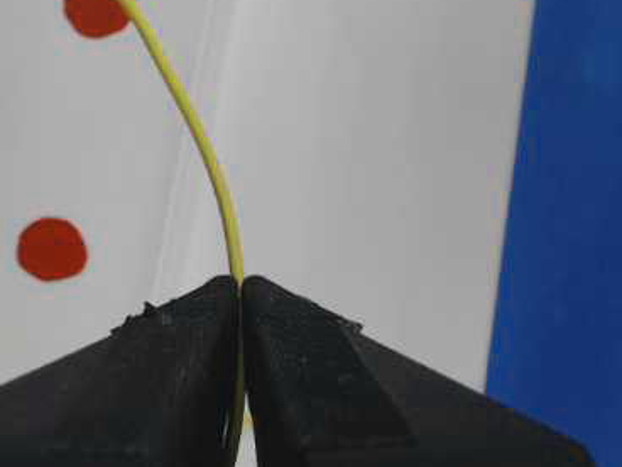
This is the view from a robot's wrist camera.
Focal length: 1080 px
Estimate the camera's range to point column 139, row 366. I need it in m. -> 0.101
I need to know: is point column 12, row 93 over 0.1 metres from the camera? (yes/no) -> Yes
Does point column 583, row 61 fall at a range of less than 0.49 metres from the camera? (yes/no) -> Yes
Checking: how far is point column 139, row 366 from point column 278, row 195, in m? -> 0.185
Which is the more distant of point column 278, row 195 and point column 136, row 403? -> point column 278, row 195
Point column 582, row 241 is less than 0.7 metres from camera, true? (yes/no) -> Yes
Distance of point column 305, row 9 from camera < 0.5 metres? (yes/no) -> Yes
